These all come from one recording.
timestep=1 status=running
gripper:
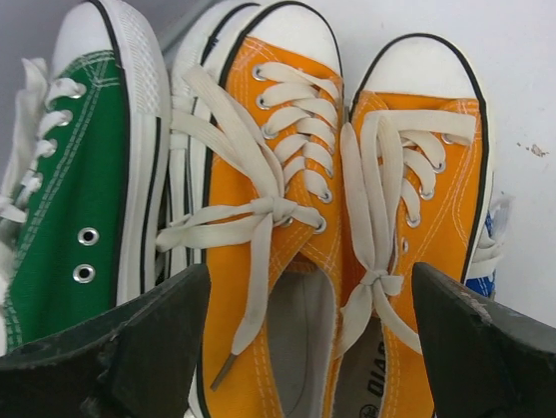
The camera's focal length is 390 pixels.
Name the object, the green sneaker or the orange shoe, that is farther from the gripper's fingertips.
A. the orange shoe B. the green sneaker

B

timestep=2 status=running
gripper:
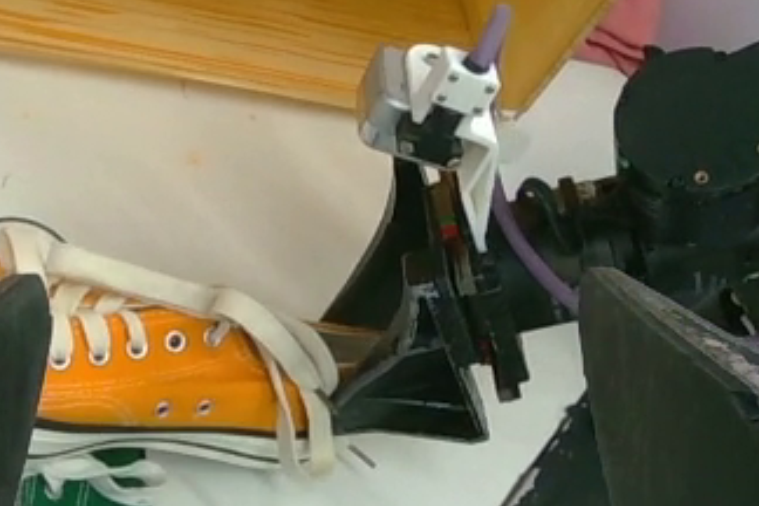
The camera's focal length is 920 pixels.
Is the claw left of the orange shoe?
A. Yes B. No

B

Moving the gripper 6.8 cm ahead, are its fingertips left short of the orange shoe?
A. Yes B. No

A

